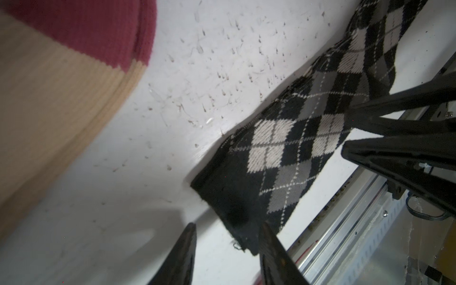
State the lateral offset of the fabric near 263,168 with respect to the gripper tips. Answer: Roughly 0.027 m to the right for the fabric near 263,168.
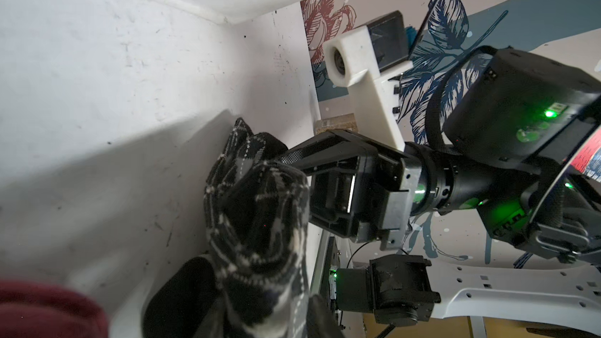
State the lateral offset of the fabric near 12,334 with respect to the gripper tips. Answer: Roughly 0.057 m to the left for the fabric near 12,334.
